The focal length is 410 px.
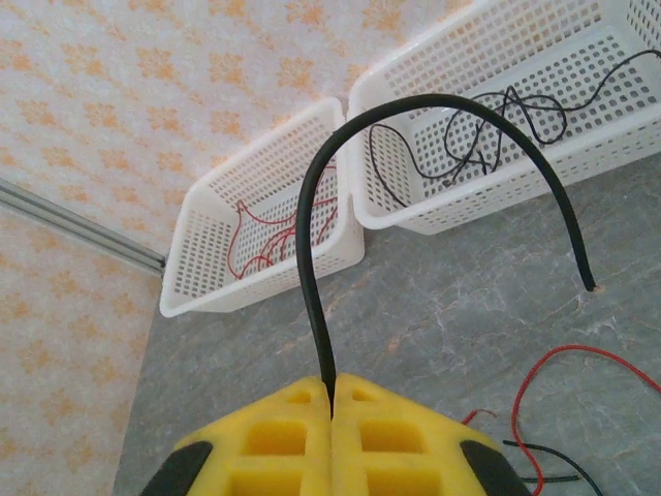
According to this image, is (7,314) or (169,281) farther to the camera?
(7,314)

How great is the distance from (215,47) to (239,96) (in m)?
0.079

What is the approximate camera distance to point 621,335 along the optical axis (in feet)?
1.107

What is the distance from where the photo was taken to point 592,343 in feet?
1.140

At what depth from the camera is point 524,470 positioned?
1.106 feet

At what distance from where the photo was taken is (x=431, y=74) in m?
0.539

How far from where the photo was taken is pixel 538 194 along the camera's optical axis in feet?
1.393

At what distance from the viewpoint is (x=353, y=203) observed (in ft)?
1.481

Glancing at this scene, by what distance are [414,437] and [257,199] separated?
2.287 ft

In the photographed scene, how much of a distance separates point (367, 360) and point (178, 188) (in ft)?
1.633

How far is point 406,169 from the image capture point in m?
0.544

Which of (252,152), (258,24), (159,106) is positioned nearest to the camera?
(258,24)

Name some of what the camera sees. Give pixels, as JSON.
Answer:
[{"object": "black cable", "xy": [310, 207]}]

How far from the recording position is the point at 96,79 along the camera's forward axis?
1.846 feet

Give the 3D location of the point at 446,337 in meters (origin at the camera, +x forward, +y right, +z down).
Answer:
(0.429, 0.119, 0.099)

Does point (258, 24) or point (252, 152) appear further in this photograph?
point (252, 152)

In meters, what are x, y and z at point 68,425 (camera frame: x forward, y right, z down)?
(0.707, -0.471, 0.319)

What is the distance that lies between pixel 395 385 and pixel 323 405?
39.1 centimetres
